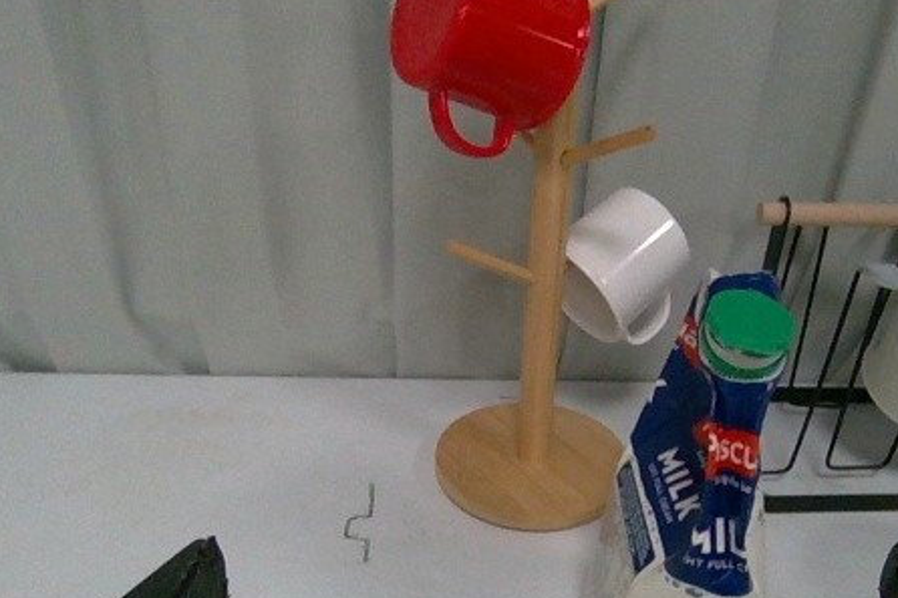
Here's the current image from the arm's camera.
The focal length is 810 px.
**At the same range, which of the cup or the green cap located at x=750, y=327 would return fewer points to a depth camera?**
The green cap

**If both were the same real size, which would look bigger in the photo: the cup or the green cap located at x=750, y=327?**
The green cap

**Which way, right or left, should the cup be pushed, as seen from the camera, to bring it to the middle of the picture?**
Left

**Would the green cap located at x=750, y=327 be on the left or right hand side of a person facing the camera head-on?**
Left

